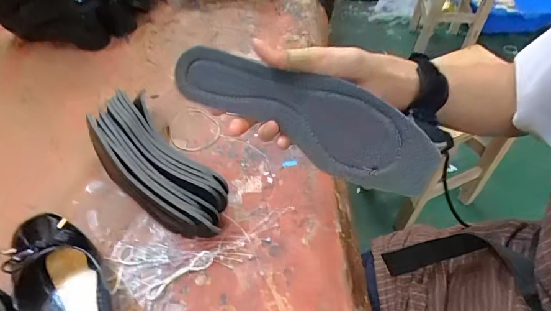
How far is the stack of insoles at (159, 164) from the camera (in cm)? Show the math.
Endpoints: (103, 110), (218, 233)
Actual size ≈ 21.6 cm
Apparent size = √((218 − 103)² + (233 − 110)²) = 168 px
Focal length ≈ 350 px
Distance from the camera = focal length × actual size ÷ apparent size = 350 × 21.6 ÷ 168 = 45.0 cm
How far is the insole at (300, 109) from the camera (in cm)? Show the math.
Endpoints: (182, 53), (431, 177)
Actual size ≈ 24.1 cm
Apparent size = √((431 − 182)² + (177 − 53)²) = 278 px
Distance from the camera = focal length × actual size ÷ apparent size = 350 × 24.1 ÷ 278 = 30.3 cm
